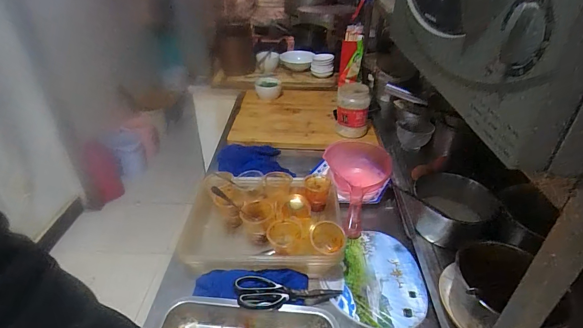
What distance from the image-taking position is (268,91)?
132.5 centimetres

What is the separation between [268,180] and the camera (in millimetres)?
820

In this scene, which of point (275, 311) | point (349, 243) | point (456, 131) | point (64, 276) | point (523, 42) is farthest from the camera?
point (456, 131)

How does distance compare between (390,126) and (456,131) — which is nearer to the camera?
(456,131)

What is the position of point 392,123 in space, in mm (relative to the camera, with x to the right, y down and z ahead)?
(337, -135, 1145)

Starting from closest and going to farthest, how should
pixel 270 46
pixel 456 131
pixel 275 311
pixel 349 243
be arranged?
pixel 275 311 < pixel 349 243 < pixel 456 131 < pixel 270 46

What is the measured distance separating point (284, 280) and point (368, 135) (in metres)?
0.653

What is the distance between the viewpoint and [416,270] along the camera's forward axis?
0.694 metres

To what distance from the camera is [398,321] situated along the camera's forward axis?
0.602 metres

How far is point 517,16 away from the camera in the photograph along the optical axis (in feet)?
0.898

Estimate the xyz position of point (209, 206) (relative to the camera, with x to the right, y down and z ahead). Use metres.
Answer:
(-0.189, 0.097, 0.784)

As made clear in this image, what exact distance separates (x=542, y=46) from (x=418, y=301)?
515 millimetres

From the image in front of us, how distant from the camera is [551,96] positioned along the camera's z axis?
257mm

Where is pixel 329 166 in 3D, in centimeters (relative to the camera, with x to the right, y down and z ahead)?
(10.9, 0.6, 96.8)

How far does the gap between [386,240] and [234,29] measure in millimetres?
1186

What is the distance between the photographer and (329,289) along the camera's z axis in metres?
0.649

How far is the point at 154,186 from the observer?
2244 millimetres

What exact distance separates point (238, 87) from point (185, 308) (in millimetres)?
1059

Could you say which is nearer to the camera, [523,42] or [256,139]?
[523,42]

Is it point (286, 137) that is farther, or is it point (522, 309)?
point (286, 137)

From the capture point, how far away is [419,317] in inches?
24.09

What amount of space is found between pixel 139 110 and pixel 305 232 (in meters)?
2.000

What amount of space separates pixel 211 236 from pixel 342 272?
0.293 m
